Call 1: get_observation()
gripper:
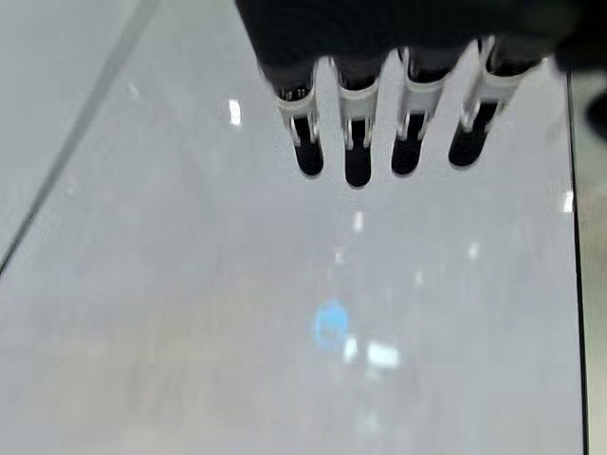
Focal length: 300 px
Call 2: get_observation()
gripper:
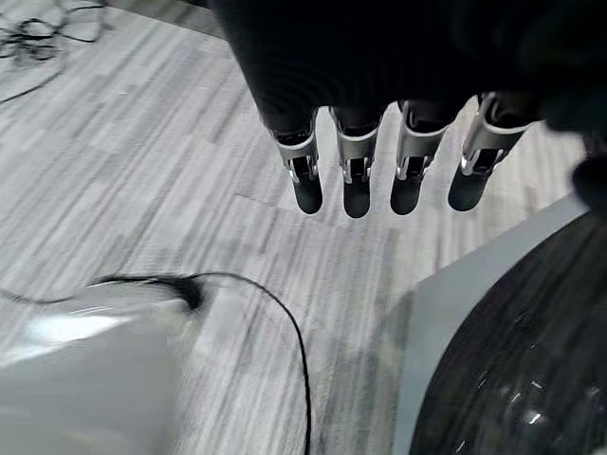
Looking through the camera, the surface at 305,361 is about 23 in away.
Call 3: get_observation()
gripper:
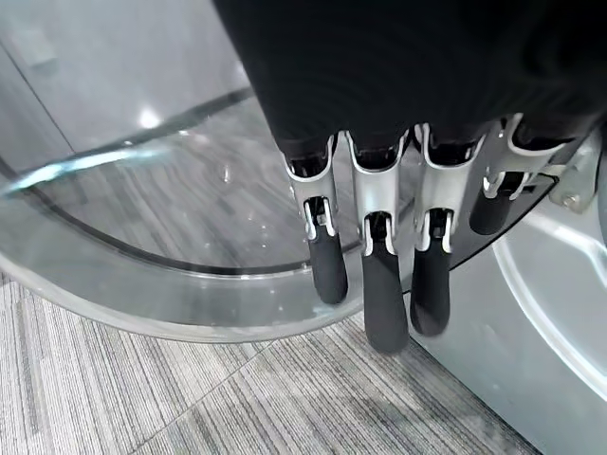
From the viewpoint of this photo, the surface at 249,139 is 7 in away.
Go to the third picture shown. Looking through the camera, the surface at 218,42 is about 6 in away.
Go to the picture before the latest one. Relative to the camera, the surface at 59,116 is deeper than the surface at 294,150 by 25 in.
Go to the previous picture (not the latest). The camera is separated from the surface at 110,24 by 37 in.
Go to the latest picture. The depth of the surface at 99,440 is 17 in.
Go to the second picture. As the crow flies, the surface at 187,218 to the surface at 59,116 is 18 in.
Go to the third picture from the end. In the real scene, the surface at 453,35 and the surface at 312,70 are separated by 1 in, point to point.
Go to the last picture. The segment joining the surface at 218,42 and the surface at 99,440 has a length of 21 in.
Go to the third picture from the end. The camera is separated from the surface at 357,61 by 2 in.
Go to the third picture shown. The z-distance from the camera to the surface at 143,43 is 6 in.
